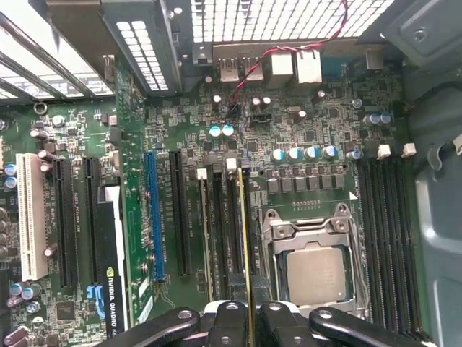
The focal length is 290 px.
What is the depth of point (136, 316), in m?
0.143
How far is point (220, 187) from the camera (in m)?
0.213
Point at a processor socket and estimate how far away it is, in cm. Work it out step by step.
Pixel: (313, 270)
Opposite edges: (286, 276), (345, 271)
Span in pixels = √((345 − 286)² + (276 − 271)²) = 59 px
True span ≈ 4.4 cm
Depth = focal length × true span ÷ span in pixels = 290 × 4.4 ÷ 59 = 21.6 cm
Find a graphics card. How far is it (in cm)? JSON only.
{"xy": [108, 246], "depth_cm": 14.0}
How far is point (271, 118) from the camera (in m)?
0.212
